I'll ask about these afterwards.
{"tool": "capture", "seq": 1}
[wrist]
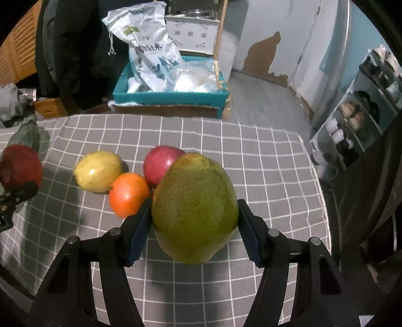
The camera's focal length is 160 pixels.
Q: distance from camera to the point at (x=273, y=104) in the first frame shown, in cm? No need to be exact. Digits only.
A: 114
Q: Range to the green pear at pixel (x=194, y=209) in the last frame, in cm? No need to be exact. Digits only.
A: 8
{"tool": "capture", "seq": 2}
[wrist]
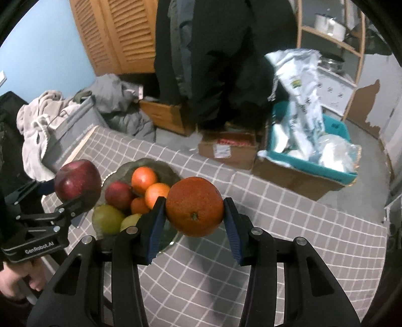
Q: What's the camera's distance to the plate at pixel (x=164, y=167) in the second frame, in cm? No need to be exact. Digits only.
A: 36
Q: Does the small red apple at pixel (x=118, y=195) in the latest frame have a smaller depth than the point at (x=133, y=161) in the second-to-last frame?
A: nope
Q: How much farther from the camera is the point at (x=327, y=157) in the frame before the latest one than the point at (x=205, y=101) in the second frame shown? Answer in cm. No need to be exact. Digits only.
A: 33
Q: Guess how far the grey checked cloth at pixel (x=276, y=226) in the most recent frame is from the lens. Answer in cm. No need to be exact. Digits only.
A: 28
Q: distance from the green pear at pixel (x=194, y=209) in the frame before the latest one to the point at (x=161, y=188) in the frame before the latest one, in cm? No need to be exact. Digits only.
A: 3
